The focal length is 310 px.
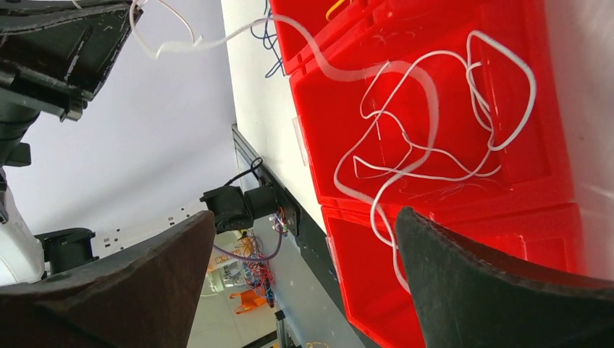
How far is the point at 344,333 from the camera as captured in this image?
0.540 m

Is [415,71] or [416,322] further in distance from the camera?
[416,322]

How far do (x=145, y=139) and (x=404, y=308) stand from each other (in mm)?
726

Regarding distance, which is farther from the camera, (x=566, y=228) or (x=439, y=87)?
(x=439, y=87)

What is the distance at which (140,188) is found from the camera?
83.1 cm

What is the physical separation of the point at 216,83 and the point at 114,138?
0.909 ft

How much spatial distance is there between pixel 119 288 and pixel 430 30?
212mm

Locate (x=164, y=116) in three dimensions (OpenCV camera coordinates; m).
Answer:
(-0.354, -0.150, 0.772)

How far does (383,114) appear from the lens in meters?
0.291

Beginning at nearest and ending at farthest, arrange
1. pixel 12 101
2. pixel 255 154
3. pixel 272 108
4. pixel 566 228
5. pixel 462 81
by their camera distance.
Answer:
pixel 566 228 < pixel 462 81 < pixel 12 101 < pixel 272 108 < pixel 255 154

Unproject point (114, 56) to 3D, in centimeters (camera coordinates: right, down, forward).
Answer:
(-16.0, -10.0, 25.6)

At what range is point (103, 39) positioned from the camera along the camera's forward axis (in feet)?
0.805

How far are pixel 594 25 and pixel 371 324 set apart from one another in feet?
0.834

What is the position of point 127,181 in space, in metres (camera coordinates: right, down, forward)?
(-0.466, 0.012, 0.806)

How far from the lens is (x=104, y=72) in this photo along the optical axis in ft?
0.852

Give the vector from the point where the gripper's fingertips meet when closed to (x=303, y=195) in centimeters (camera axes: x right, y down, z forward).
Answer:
(-0.7, 1.4, 39.0)

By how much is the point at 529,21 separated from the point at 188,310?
193 mm

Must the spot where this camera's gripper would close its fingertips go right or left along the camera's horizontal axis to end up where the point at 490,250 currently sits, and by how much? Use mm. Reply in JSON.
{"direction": "right", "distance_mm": 55}

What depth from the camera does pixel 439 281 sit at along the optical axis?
0.102 meters

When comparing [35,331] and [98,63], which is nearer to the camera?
[35,331]

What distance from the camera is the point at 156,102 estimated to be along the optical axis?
0.746 m

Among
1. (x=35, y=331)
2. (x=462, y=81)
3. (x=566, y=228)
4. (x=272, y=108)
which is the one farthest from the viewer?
(x=272, y=108)

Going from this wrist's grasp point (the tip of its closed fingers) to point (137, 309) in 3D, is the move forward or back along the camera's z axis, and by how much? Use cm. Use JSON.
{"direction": "back", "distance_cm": 6.7}

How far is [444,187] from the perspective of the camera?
204mm

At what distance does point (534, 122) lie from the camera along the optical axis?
0.490 feet

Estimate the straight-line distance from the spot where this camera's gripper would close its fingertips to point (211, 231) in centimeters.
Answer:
4.4

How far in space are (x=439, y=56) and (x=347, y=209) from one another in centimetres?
13.1
